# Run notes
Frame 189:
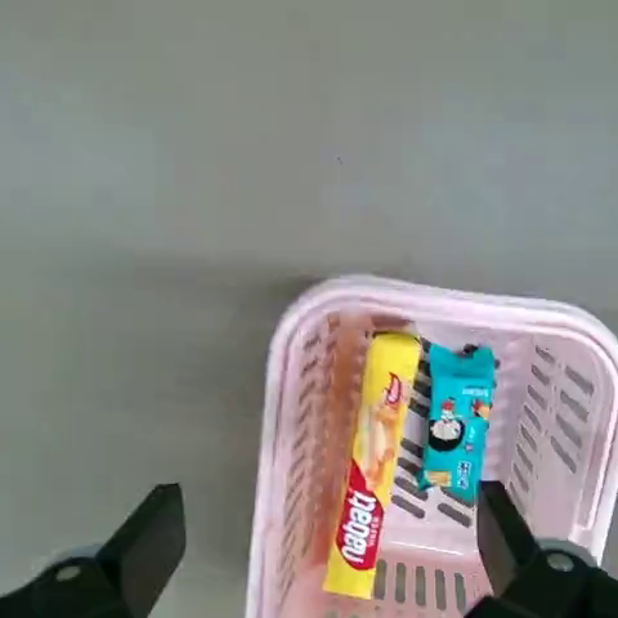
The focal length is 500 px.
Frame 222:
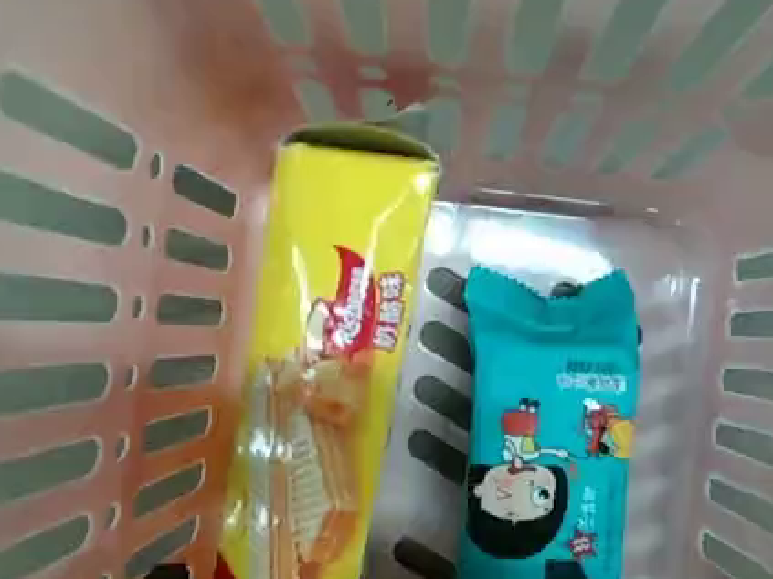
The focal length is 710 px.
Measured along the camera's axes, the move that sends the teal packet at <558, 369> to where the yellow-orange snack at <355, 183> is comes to 2.1 inches left, 1.6 inches up and 2.3 inches back.
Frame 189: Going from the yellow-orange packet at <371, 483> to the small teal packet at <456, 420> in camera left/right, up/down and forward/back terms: 2.7 inches right, 1.3 inches up and 2.0 inches forward.
